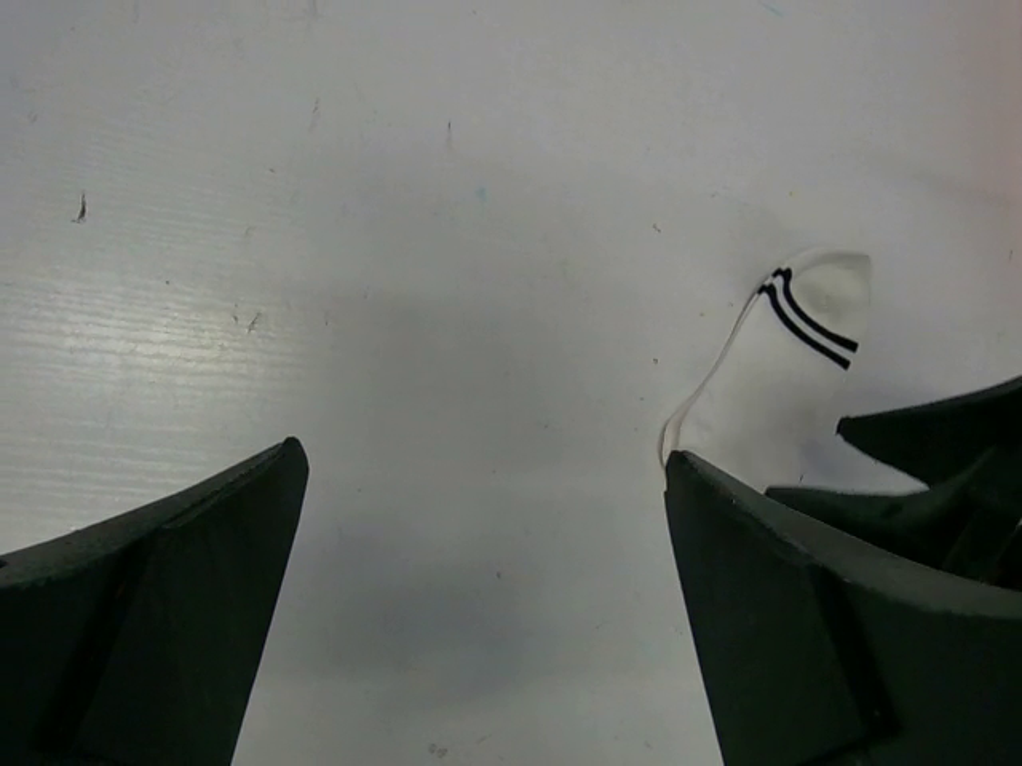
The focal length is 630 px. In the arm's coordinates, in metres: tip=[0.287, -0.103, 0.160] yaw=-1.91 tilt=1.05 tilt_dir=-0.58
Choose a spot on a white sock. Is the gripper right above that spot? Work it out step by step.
White sock: pixel (751, 415)
Where the gripper would land: (373, 462)
Offset right in the image ≈ 0.218 m
Offset up in the image ≈ 0.029 m
Image right, in the arm's axes = (cos(yaw), sin(yaw)) = (cos(-1.91), sin(-1.91)) = (-0.333, -0.943)
Image up, in the arm's axes = (-sin(yaw), cos(yaw)) = (0.943, -0.333)
Move = offset right * image right + offset up * image up = 0.218 * (-0.333, -0.943) + 0.029 * (0.943, -0.333) = (-0.045, -0.215) m
Goal = tip + move = (0.287, -0.103) + (-0.045, -0.215) = (0.242, -0.318) m
Length of the move = sqrt((-0.045)^2 + (-0.215)^2) = 0.220 m
Lined up (within 0.02 m)? 0.220 >= 0.02, so no
